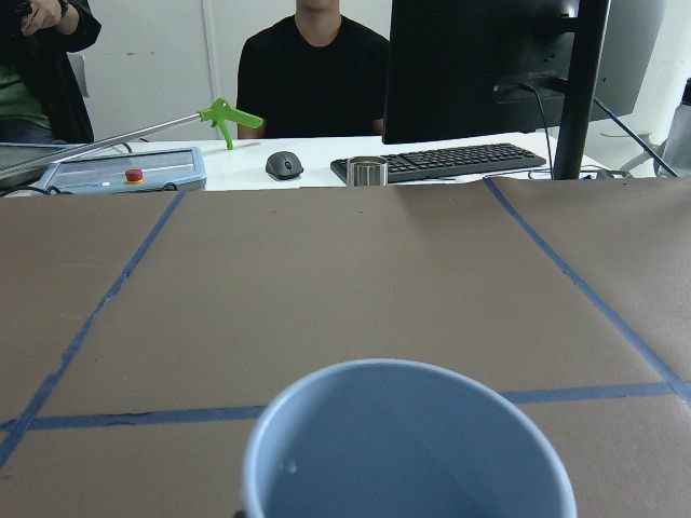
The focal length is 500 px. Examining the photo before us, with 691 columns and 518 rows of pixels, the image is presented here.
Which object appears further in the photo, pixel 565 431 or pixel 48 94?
pixel 48 94

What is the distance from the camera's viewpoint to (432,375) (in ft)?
0.592

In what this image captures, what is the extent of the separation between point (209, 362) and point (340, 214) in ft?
0.919

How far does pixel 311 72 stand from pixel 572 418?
132.4 centimetres

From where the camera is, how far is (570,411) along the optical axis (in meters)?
0.296

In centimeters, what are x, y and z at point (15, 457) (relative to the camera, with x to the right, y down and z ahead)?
(-17.9, 10.8, 26.9)

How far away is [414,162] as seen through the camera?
1044 mm

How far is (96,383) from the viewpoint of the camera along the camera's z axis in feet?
1.054

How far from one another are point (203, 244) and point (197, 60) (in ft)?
6.970

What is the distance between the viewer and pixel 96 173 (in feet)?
3.138

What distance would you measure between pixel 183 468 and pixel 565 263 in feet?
1.212

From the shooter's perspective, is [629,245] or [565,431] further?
[629,245]

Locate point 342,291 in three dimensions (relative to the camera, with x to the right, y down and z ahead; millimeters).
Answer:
(-3, 29, 424)

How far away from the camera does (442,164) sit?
1029 mm

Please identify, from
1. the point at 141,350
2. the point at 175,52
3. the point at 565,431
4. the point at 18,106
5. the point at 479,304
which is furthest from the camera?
the point at 175,52

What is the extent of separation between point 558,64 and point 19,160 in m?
1.047

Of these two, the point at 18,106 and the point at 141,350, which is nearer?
the point at 141,350

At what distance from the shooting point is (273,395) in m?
0.311

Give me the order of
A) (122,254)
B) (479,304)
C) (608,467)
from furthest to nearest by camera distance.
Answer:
(122,254), (479,304), (608,467)

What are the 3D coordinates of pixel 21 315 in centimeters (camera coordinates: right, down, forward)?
(-25.7, 4.6, 39.3)

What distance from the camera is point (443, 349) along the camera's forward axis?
0.351m

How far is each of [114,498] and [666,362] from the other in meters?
0.347

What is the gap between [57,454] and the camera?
270mm
